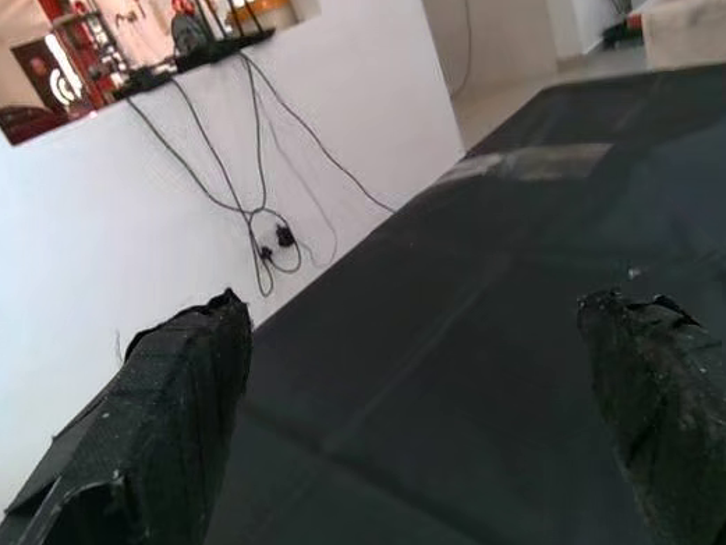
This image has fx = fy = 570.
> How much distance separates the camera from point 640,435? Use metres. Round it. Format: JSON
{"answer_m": 0.08}
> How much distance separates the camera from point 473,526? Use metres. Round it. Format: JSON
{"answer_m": 0.21}
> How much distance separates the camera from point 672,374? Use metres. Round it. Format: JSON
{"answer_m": 0.07}
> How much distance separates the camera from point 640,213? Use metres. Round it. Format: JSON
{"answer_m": 0.35}
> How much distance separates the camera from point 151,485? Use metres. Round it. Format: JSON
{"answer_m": 0.06}
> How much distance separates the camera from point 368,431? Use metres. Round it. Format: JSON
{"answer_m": 0.27}
